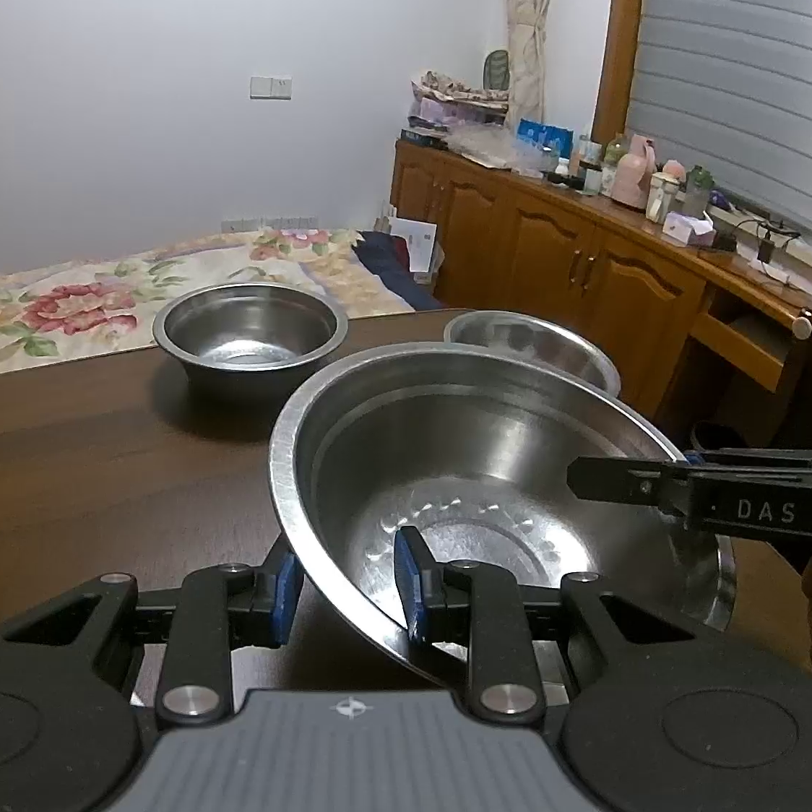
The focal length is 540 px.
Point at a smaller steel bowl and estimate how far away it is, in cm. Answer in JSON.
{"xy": [255, 342], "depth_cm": 40.4}
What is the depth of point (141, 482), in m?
0.279
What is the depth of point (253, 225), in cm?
215.2
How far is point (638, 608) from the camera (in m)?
0.081
